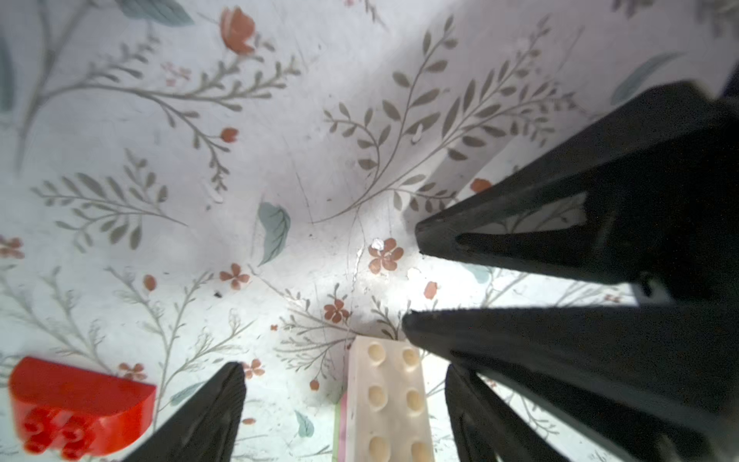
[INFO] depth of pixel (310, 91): 3.1 inches.
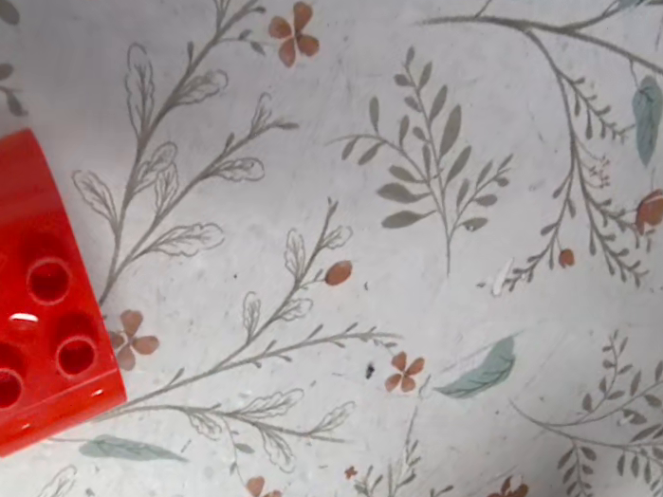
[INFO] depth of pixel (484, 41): 6.5 inches.
